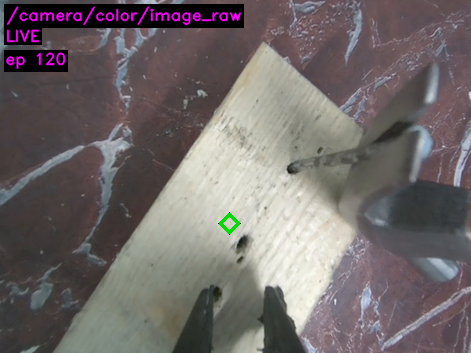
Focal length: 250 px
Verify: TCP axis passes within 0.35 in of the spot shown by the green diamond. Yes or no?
no
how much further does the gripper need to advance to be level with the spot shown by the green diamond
0.6 in
